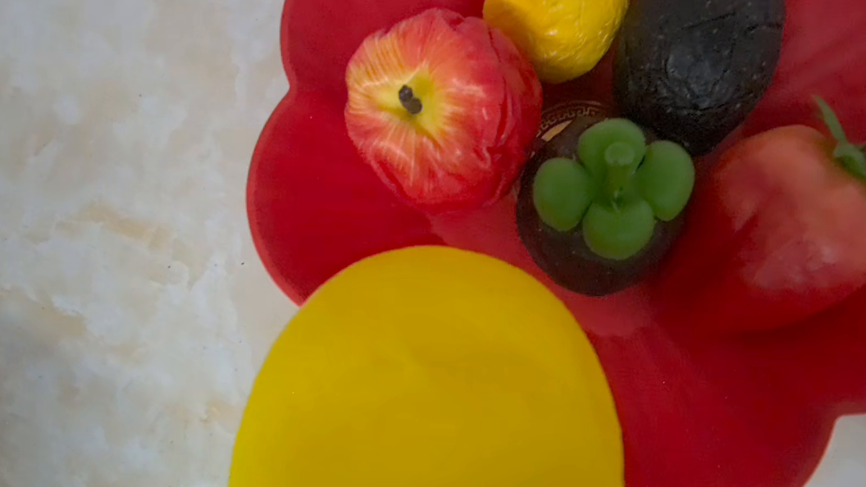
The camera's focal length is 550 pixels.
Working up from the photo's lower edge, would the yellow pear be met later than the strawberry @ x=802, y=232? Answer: yes
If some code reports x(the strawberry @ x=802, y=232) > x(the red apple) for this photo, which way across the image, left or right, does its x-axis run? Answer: right
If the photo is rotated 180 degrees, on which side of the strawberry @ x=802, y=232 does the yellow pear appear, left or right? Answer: right
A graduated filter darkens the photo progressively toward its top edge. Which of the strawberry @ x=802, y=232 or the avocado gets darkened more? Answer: the avocado
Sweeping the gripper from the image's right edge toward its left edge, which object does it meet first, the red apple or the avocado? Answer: the avocado
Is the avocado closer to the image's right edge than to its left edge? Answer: yes
